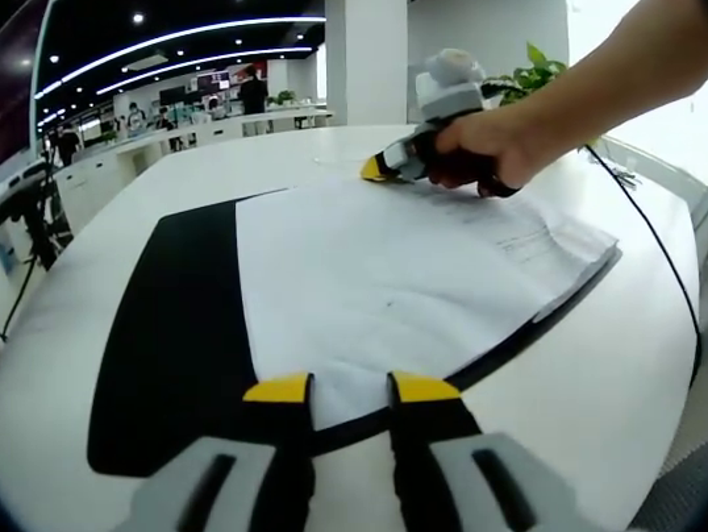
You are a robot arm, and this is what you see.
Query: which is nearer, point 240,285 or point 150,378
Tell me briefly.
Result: Comparing how far point 240,285 and point 150,378 are from the camera, the nearer is point 150,378.
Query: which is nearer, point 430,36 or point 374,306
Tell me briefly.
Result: Comparing how far point 430,36 and point 374,306 are from the camera, the nearer is point 374,306.
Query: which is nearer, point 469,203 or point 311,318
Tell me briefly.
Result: Comparing how far point 469,203 and point 311,318 are from the camera, the nearer is point 311,318.
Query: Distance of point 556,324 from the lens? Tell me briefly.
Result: The depth of point 556,324 is 14.7 cm.
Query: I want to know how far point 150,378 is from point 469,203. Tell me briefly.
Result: A string stretched from point 150,378 to point 469,203 would measure 31.8 cm.
